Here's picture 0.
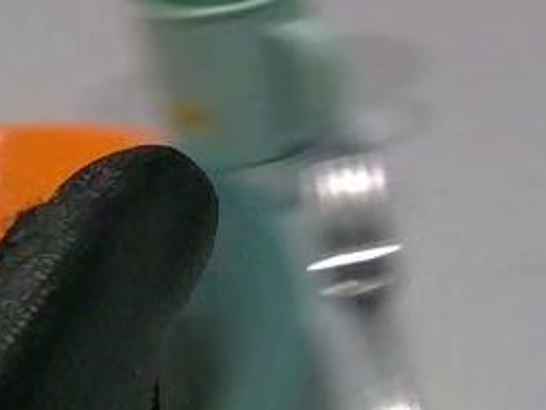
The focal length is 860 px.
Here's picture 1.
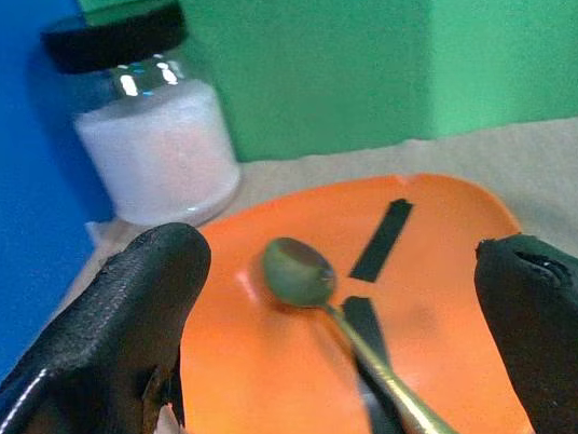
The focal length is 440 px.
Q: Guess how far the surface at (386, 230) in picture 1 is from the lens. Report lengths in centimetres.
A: 28.9 cm
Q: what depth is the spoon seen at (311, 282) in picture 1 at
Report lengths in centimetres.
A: 25.0 cm
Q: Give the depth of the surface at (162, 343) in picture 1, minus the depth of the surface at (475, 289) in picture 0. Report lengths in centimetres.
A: -21.7 cm
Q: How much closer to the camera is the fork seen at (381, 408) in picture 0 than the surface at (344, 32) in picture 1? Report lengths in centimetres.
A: 9.0 cm
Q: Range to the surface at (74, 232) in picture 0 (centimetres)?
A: 7.8 cm
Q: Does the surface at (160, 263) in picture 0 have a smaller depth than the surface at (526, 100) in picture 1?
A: yes
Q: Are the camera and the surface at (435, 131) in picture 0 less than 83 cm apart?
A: yes
